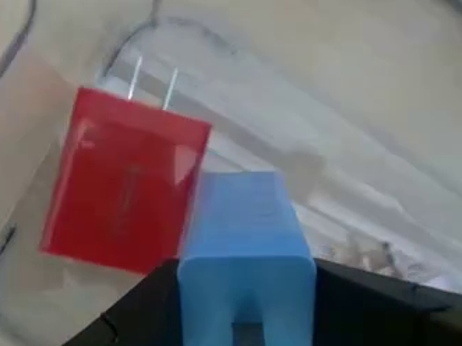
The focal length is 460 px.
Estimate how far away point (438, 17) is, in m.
0.201
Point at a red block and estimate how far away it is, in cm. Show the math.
Location: (133, 151)
Edges: (104, 264), (145, 105)
Apparent size = sqrt((145 - 104)^2 + (264 - 105)^2) = 164 px
Real size: about 5.3 cm
Distance = focal length * real size / apparent size = 460 * 5.3 / 164 = 14.9 cm
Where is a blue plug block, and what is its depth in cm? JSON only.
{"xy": [249, 265], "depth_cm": 8.9}
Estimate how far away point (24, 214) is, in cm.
17.3
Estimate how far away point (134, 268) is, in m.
0.149
